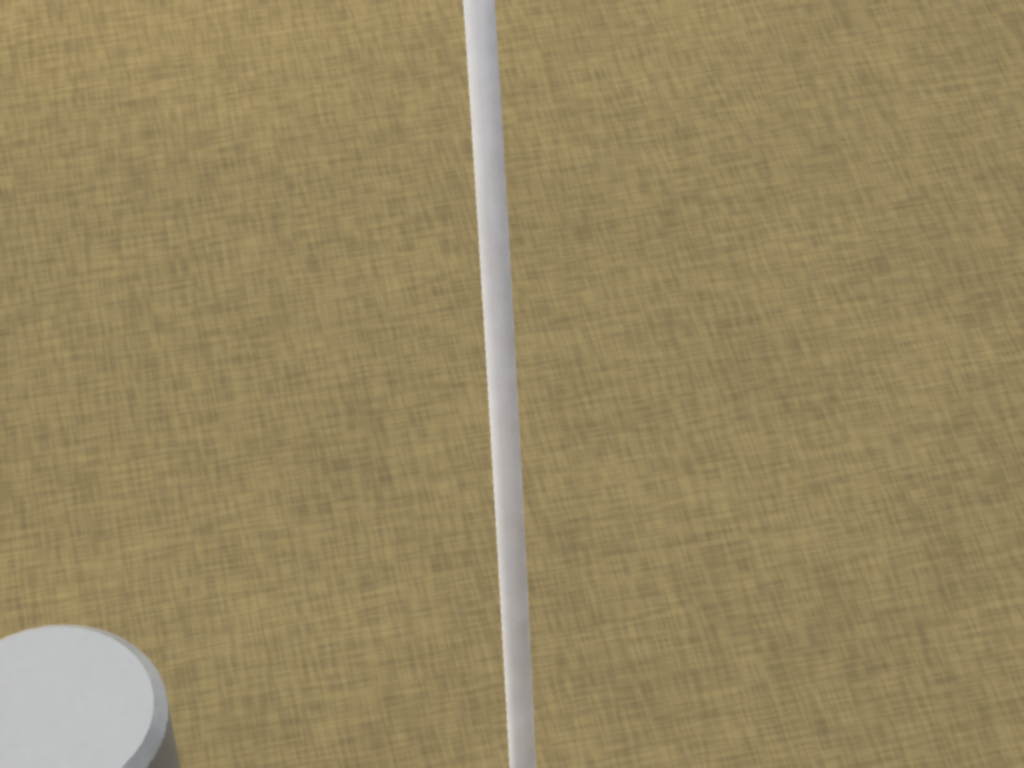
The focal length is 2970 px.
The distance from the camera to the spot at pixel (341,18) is 131.4 centimeters.
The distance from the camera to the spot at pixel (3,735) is 92.8 centimeters.
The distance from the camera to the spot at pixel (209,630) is 109.0 centimeters.
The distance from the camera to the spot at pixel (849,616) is 108.6 centimeters.
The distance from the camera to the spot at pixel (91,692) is 93.8 centimeters.
